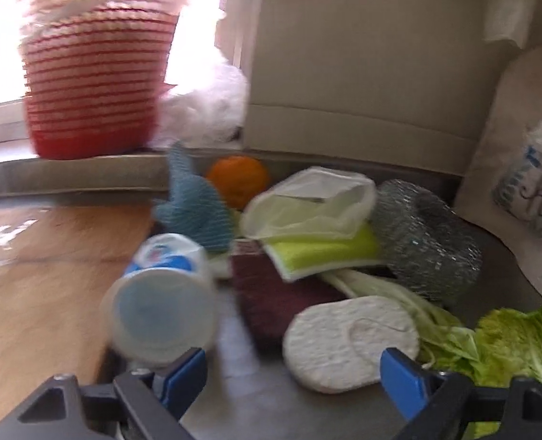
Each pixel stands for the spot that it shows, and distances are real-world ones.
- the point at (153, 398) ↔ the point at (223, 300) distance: 0.18 m
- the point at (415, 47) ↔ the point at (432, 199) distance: 0.21 m
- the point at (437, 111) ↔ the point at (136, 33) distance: 0.36 m
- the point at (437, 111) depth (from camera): 0.40 m
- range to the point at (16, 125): 0.49 m
